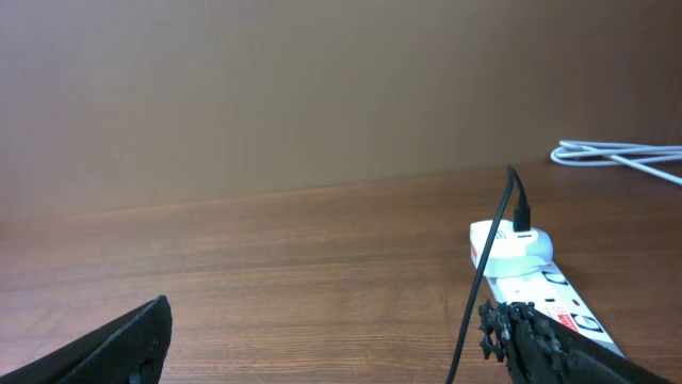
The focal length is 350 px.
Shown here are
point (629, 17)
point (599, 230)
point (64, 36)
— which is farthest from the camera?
point (64, 36)

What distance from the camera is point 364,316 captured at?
0.341 meters

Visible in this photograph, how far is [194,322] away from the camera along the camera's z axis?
0.369 meters

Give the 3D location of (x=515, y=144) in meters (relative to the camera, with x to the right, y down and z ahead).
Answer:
(0.307, -0.080, 0.595)

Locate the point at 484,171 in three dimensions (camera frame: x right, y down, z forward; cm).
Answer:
(25.7, -3.5, 60.4)

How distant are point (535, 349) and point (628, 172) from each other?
0.601 metres

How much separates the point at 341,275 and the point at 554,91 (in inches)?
18.07

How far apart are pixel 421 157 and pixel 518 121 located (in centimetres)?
17.0

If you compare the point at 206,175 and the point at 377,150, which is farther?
the point at 206,175

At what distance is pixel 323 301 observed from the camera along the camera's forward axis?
1.209 ft

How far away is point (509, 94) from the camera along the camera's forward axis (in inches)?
22.12

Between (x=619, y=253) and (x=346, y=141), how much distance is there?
16.05 inches

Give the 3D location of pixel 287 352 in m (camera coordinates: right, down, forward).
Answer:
(-0.046, 0.148, 0.315)

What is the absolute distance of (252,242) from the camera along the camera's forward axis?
1.645ft

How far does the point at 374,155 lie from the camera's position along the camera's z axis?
620 mm

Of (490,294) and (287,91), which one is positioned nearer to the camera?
(490,294)

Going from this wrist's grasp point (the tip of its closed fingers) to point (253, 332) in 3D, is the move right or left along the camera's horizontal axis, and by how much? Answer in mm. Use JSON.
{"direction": "left", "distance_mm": 84}

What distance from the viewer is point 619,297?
316 mm

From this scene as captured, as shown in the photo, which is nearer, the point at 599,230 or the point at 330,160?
the point at 599,230

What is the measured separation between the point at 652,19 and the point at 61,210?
110.1 cm

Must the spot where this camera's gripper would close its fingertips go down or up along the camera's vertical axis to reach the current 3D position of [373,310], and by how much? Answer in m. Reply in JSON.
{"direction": "down", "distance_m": 0.085}

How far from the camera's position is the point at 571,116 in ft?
1.867

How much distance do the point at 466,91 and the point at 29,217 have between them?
35.77 inches

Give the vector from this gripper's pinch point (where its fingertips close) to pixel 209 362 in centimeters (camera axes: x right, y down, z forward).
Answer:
(-11.9, 12.4, 22.3)

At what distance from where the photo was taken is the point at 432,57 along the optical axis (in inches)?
21.49

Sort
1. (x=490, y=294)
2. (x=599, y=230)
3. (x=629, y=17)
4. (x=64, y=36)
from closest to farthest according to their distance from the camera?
(x=490, y=294) → (x=599, y=230) → (x=629, y=17) → (x=64, y=36)

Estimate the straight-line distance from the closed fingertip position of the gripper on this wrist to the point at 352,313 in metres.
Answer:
0.269
